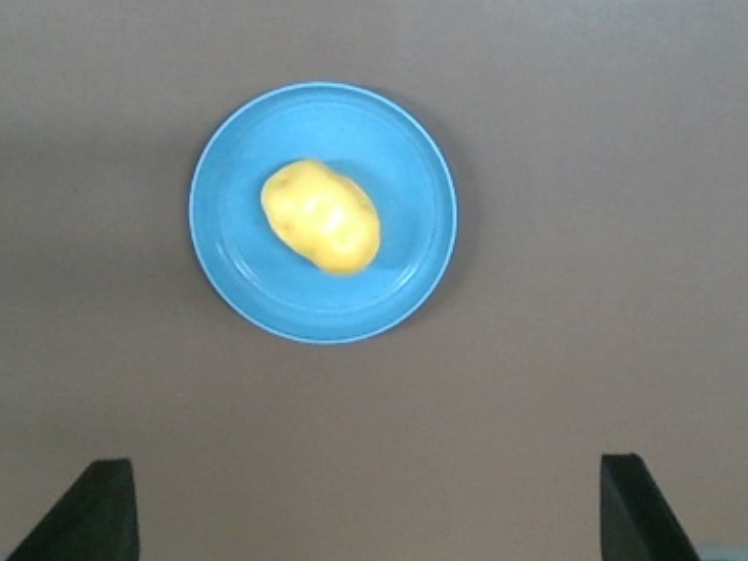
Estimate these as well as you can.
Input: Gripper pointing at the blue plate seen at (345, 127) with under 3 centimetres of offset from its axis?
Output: No
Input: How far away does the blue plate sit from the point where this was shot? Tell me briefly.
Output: Looks like 57.8 centimetres.
